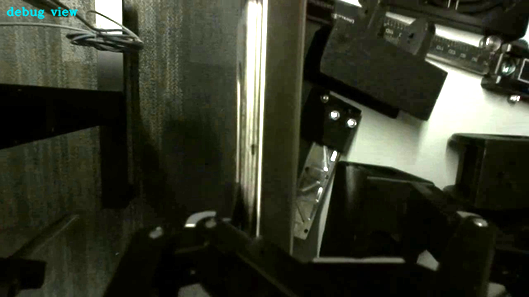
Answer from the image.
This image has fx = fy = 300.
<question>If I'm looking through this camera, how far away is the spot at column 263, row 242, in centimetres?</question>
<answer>about 9.5 cm</answer>
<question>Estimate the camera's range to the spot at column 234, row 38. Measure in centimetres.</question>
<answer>about 96.3 cm</answer>
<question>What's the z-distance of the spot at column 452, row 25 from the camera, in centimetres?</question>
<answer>about 20.8 cm</answer>
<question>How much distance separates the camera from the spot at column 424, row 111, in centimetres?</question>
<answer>about 19.5 cm</answer>
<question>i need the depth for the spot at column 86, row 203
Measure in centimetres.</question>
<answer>about 95.3 cm</answer>
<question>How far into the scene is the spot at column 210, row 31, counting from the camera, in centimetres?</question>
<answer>about 94.3 cm</answer>
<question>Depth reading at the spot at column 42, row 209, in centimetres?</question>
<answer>about 93.0 cm</answer>
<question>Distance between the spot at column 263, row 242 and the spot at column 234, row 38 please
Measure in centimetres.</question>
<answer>about 95.4 cm</answer>
